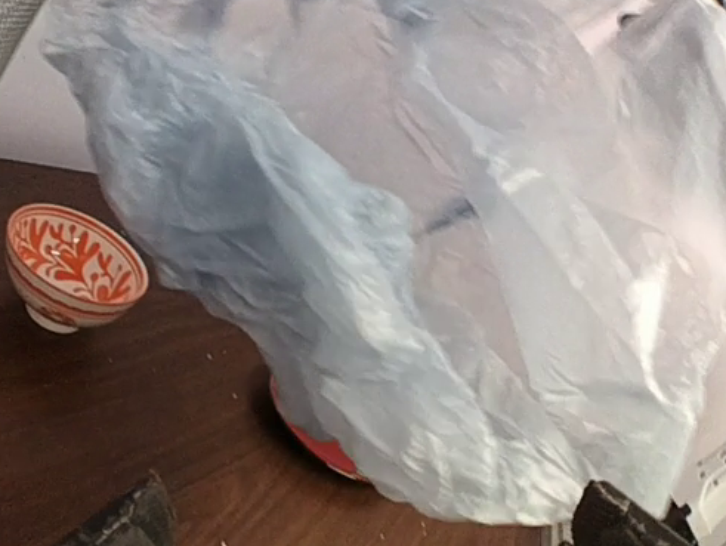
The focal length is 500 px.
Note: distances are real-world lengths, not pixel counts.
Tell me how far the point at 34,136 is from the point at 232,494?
17.46 inches

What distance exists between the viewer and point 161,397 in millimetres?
344

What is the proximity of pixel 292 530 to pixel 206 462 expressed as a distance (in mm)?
76

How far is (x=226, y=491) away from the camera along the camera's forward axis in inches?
12.08

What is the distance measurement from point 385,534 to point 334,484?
5.9 centimetres

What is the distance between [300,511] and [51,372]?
201 millimetres

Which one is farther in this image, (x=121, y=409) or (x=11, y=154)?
(x=11, y=154)

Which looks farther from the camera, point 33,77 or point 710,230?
point 33,77

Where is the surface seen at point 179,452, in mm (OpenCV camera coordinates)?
(-125, 123, 310)

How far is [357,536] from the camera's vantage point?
13.61 inches

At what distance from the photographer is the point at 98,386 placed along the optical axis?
0.306 m

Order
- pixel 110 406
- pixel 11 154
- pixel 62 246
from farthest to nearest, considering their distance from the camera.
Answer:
pixel 11 154
pixel 62 246
pixel 110 406

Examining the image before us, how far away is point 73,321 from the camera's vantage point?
293mm

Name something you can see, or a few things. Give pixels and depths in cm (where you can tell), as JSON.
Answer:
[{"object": "small red-patterned bowl", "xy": [73, 267], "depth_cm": 35.5}, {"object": "bag", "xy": [447, 185]}]

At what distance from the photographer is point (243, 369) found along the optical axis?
0.450m

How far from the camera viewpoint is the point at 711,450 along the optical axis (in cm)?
56.9

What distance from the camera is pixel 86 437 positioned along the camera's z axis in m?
0.264

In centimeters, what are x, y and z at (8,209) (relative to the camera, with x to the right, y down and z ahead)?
(-33.2, -5.7, 38.2)
